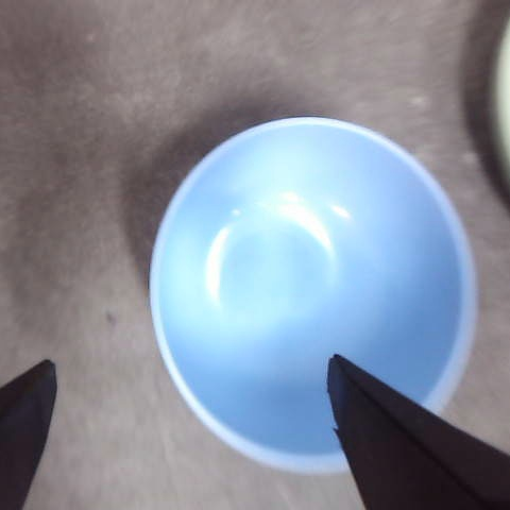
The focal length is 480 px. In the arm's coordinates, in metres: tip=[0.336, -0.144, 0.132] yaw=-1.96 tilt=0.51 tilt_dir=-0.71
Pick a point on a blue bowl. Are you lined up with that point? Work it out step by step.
Blue bowl: at (309, 243)
Going straight down, the gripper lands at: (171, 355)
Gap right in the picture ≈ 0.074 m
Gap up in the picture ≈ 0.049 m
Picture right, in the arm's axes = (cos(yaw), sin(yaw)) = (cos(-1.96), sin(-1.96)) = (-0.379, -0.925)
Picture up, in the arm's axes = (-sin(yaw), cos(yaw)) = (0.925, -0.379)
Move = gap right * picture right + gap up * picture up = 0.074 * (-0.379, -0.925) + 0.049 * (0.925, -0.379) = (0.017, -0.087) m
New position = tip + move = (0.336, -0.144) + (0.017, -0.087) = (0.353, -0.231) m
Length of the move = sqrt(0.017^2 + (-0.087)^2) = 0.089 m
Lined up (within 0.02 m)? 0.089 >= 0.02, so no
